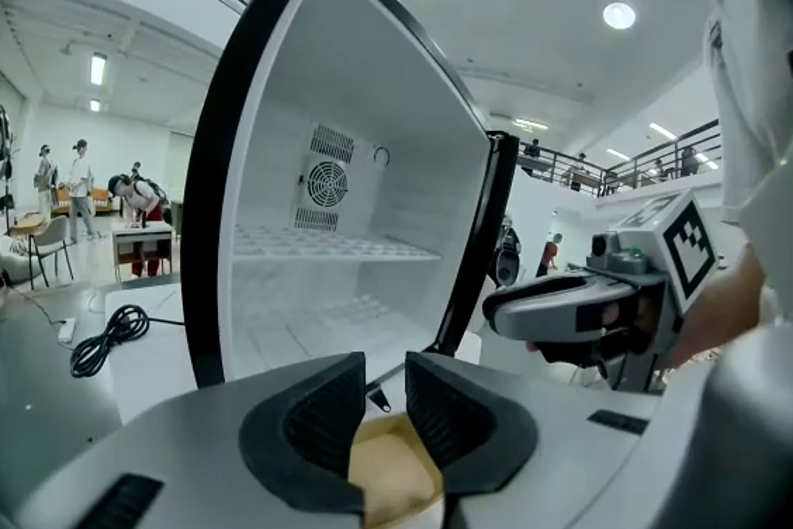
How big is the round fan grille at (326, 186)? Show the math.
True span ≈ 8.0 cm
Edge pixels: (326, 161), (326, 206)
Span in pixels = 206 − 161 = 45 px
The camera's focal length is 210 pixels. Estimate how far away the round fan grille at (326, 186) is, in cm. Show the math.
Distance from the camera = focal length × true span ÷ span in pixels = 210 × 8.0 ÷ 45 = 37.3 cm
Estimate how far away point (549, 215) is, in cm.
344.7
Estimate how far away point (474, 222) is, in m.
0.385
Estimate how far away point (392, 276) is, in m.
0.484
